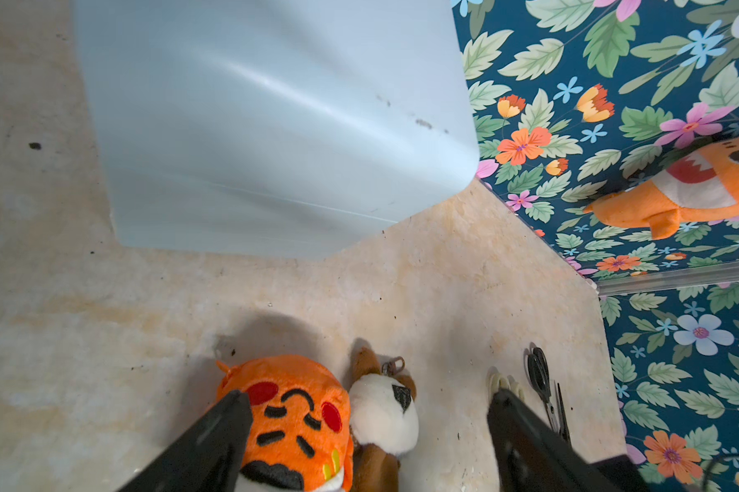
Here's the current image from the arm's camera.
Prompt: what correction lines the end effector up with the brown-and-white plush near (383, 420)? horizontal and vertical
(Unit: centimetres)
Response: Right 0.7 cm, down 11.7 cm.

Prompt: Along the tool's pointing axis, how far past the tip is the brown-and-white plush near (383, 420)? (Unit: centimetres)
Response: 6.9 cm.

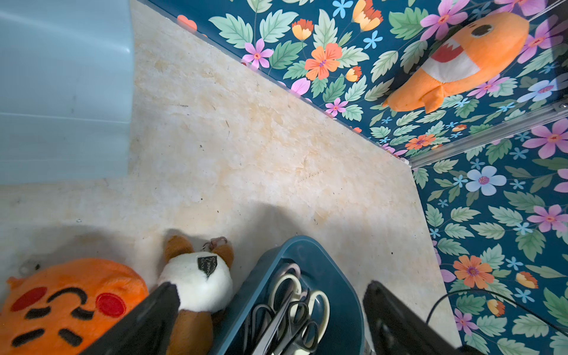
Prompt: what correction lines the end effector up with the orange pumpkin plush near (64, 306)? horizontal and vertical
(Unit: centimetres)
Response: Left 13.3 cm, down 3.5 cm.

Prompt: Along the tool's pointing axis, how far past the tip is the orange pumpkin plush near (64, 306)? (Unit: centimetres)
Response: 1.5 cm.

